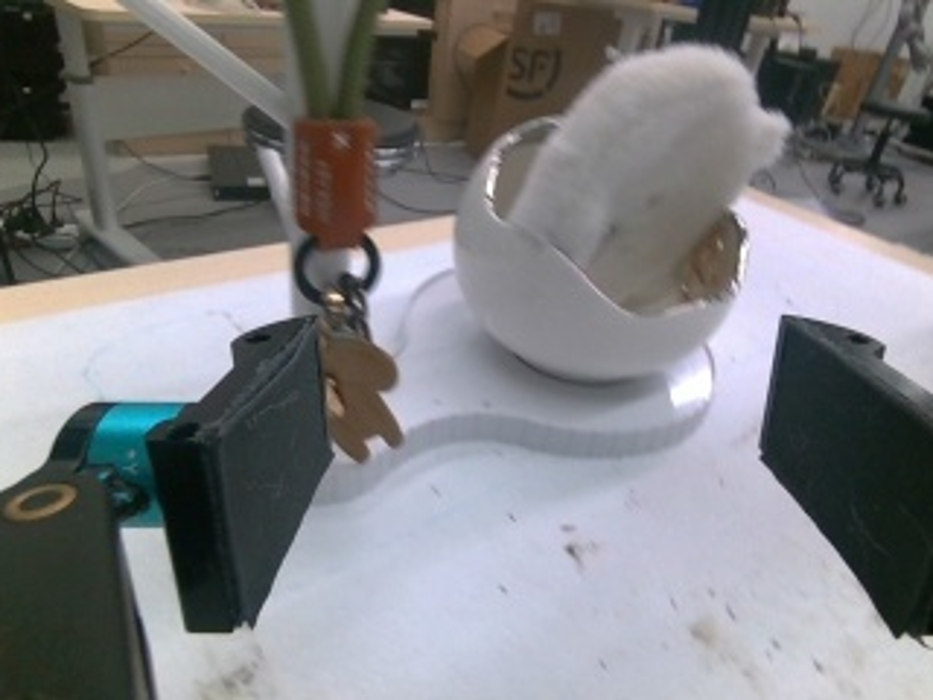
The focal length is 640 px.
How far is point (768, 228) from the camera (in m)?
0.579
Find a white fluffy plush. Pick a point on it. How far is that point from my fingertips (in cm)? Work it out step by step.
Where the fingertips would meet: at (544, 392), depth ≈ 11.4 cm
White fluffy plush: at (663, 138), depth ≈ 23.2 cm
Forward = object depth - fingertip depth = 23.2 - 11.4 = 11.8 cm
Right of the fingertips ≈ 5.4 cm
Down from the fingertips ≈ -8.5 cm
Distance = √(forward² + right² + down²) = √(11.8² + 5.4² + (-8.5)²) = 15.5 cm
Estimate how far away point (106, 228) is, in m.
1.593
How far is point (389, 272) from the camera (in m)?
0.393
